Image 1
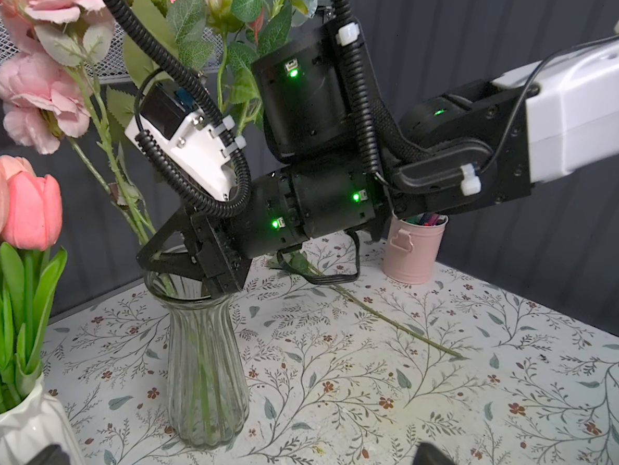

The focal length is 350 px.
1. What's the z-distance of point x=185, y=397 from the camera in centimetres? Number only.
34.7
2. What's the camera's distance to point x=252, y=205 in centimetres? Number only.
24.9
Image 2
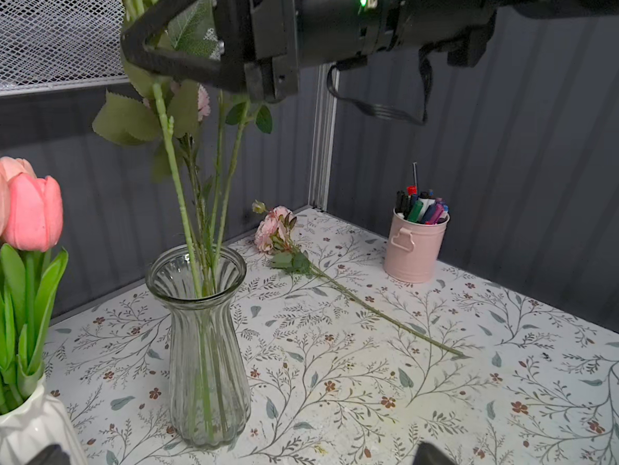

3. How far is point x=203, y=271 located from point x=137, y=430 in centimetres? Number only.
22.7
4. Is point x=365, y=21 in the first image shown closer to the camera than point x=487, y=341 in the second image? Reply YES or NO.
NO
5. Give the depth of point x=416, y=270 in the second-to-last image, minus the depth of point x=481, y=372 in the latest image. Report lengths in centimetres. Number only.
16.0
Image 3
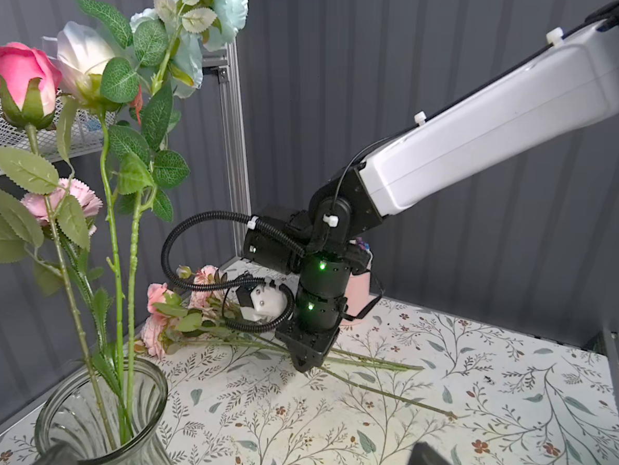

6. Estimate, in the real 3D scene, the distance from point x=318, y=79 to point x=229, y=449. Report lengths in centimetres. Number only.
63.8
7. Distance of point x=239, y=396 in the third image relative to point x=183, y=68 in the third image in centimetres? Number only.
42.4
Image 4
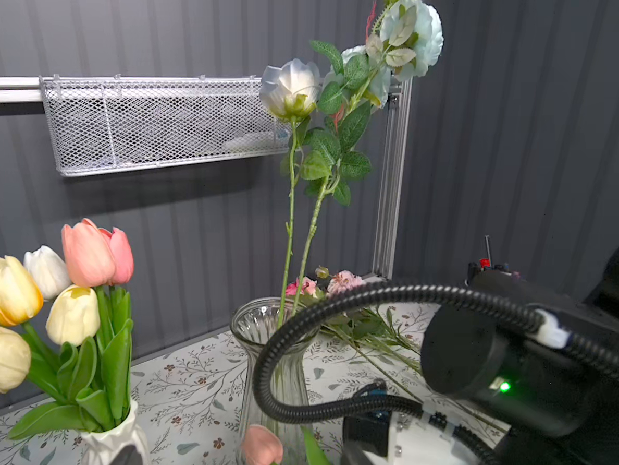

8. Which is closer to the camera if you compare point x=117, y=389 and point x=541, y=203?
point x=117, y=389
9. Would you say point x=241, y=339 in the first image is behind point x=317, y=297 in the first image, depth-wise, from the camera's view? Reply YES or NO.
NO
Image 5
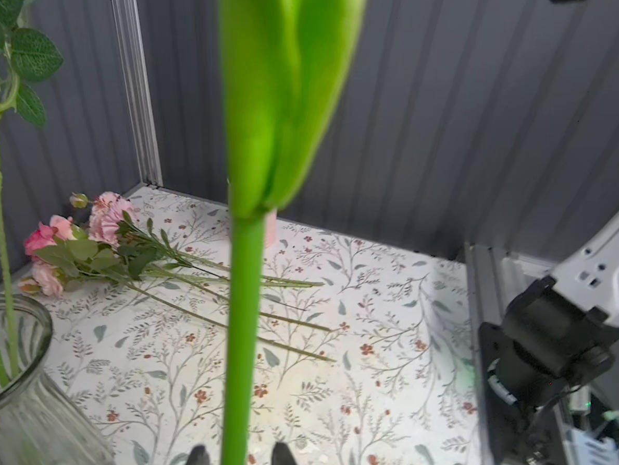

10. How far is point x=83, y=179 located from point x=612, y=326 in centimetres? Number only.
79.6
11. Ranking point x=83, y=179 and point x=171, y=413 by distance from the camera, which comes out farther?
point x=83, y=179
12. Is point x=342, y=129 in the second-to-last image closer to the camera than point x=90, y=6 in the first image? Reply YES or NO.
NO
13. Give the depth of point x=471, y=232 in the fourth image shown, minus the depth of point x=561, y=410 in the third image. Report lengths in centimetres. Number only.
35.0
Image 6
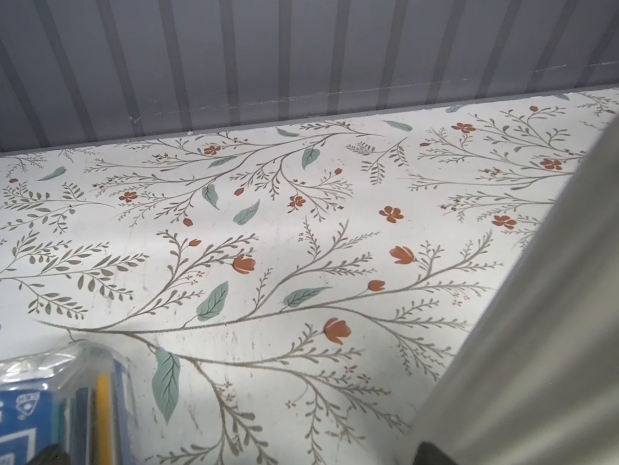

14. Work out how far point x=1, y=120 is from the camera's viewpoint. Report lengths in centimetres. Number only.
32.2
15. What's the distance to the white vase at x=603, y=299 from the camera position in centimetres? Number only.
6.7
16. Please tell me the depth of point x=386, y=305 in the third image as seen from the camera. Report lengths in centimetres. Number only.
73.4
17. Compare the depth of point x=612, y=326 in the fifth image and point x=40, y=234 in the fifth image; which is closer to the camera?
point x=612, y=326 in the fifth image
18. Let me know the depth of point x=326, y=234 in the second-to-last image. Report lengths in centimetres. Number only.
72.5
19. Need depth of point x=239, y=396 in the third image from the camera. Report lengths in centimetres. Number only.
51.1
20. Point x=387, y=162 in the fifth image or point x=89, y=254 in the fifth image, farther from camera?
point x=387, y=162 in the fifth image
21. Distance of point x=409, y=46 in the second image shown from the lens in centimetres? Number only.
21.8
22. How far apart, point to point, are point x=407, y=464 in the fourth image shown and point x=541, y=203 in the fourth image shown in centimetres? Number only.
68.8
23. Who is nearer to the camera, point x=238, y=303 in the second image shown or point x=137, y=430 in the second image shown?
point x=137, y=430 in the second image shown
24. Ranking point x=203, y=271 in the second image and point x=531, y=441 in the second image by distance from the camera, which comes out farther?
point x=531, y=441 in the second image
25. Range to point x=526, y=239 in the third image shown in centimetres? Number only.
68.6
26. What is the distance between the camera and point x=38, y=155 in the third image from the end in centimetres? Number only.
45.6
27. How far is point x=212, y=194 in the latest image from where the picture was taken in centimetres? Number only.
28.4
